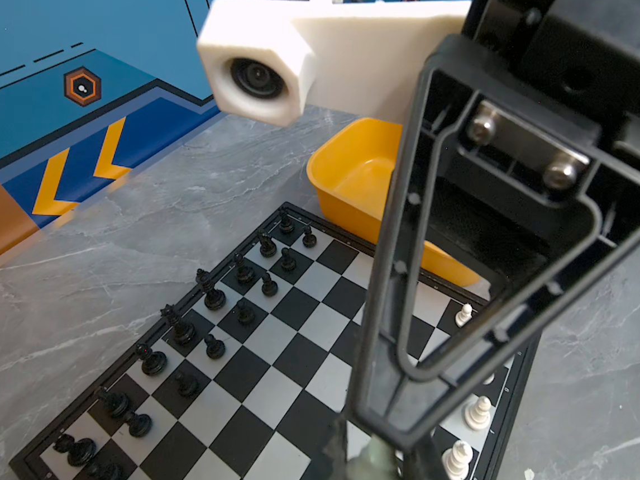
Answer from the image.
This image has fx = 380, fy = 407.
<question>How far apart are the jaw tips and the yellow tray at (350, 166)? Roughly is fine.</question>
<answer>0.44 m</answer>
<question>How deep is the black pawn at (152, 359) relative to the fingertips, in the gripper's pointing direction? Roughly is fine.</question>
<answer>0.18 m</answer>
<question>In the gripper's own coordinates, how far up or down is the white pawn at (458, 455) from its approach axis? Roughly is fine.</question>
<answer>down: 0.18 m</answer>
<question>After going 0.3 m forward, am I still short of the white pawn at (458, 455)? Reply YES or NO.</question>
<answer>NO</answer>
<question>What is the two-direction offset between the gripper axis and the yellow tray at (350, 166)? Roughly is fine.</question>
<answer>left: 0.03 m; down: 0.08 m</answer>
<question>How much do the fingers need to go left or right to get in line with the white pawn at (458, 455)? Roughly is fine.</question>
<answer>right: 0.06 m</answer>
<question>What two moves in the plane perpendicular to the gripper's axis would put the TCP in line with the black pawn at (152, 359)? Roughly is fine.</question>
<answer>left: 0.19 m; down: 0.16 m</answer>
